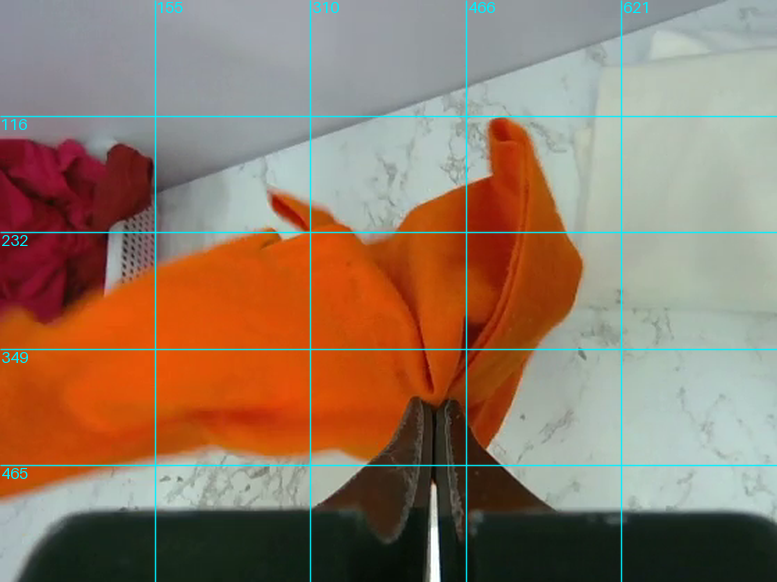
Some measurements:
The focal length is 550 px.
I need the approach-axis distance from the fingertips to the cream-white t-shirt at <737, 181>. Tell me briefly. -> It's 27.9 cm.
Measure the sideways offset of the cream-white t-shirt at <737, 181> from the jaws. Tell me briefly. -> 23.2 cm to the right or so.
